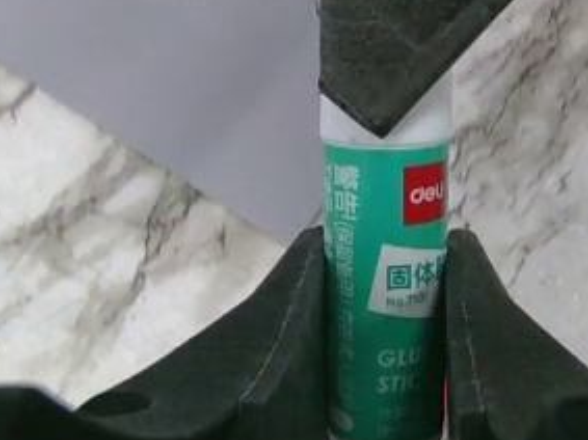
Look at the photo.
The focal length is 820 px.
viewer distance to pixel <418, 117> (centimetres): 12
viewer distance to the green glue stick at pixel <385, 326> (centimetres): 13
viewer distance to pixel <539, 7> (centimetres): 30
